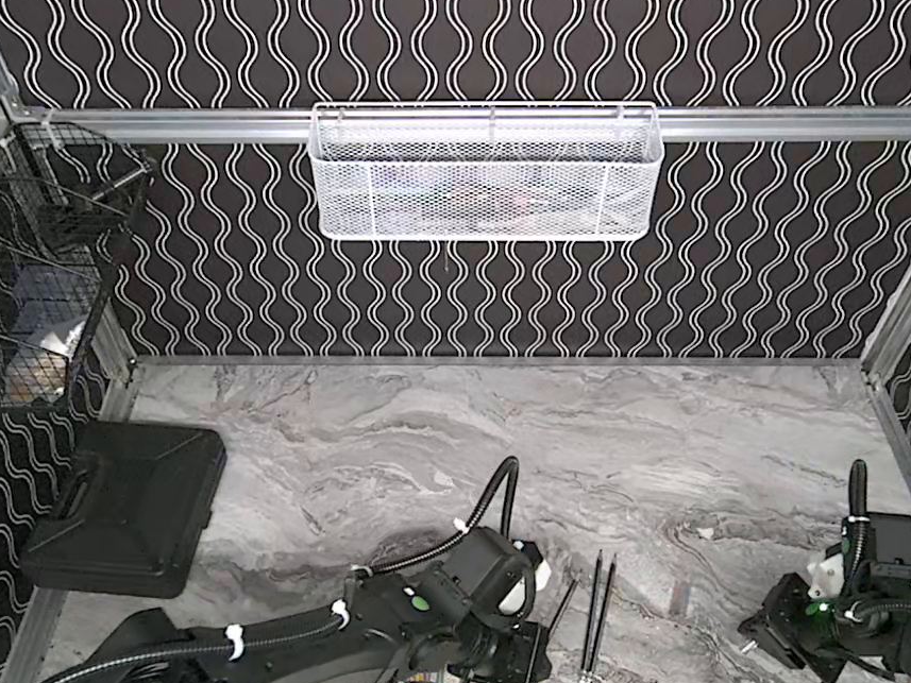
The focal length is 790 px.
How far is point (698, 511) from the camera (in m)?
1.06
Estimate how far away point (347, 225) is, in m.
0.92
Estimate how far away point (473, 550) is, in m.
0.69
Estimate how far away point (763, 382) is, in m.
1.21
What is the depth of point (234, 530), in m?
1.04
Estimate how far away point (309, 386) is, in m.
1.21
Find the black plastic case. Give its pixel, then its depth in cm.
(140, 494), 100.5 cm
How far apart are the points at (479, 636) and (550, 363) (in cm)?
62.9
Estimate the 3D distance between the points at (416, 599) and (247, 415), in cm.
60.7
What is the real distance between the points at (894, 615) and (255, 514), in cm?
75.1
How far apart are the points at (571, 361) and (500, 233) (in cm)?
39.3
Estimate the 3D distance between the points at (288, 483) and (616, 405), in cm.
49.1
